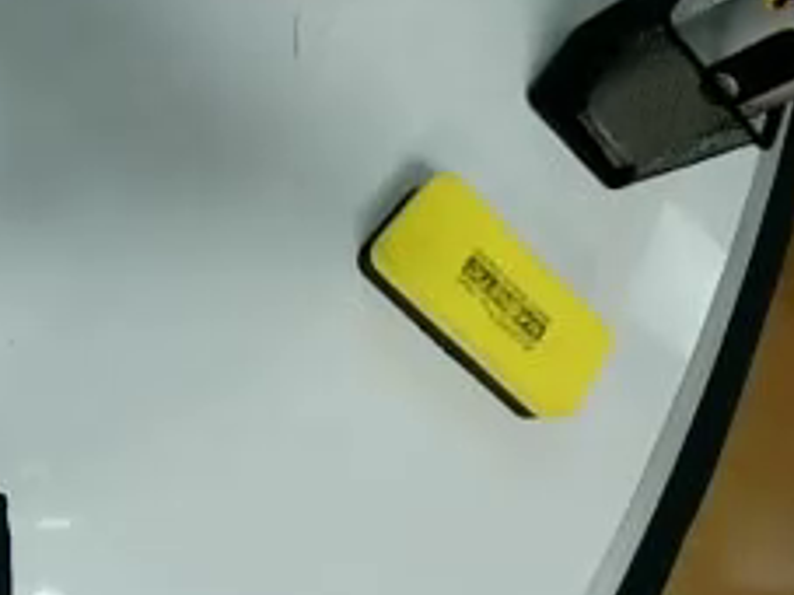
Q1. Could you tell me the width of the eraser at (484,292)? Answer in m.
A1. I'd say 0.055 metres.

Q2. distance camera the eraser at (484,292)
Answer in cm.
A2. It's about 29.5 centimetres away.

